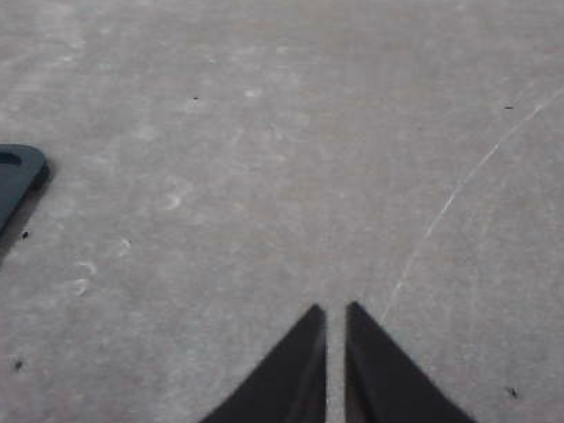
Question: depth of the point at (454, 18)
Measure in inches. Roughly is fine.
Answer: 24 inches

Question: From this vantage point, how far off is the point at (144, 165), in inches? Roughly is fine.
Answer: 15 inches

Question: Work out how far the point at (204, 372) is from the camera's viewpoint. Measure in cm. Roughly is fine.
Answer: 26 centimetres

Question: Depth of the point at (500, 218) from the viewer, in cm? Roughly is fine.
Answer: 34 centimetres

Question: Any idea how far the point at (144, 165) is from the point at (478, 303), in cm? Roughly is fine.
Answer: 21 centimetres

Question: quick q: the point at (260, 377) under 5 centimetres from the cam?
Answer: No

